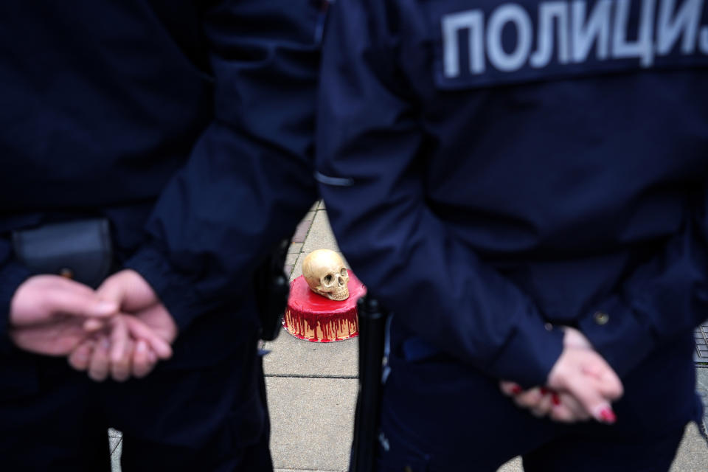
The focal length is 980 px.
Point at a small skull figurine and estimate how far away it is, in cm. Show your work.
Location: (326, 274)
Edge pixels: (310, 252), (345, 299)
Size in the image = √((345 − 310)² + (299 − 252)²) = 59 px
Physical size ≈ 18.5 cm
Depth = focal length × physical size / size in the image = 980 × 18.5 / 59 = 307.3 cm
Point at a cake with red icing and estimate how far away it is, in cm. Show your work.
Location: (322, 313)
Edge pixels: (283, 316), (355, 311)
Size in the image = √((355 − 283)² + (316 − 311)²) = 72 px
Physical size ≈ 23.3 cm
Depth = focal length × physical size / size in the image = 980 × 23.3 / 72 = 317.1 cm
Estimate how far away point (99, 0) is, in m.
1.743
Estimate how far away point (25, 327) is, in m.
1.804
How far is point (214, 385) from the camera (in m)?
1.986
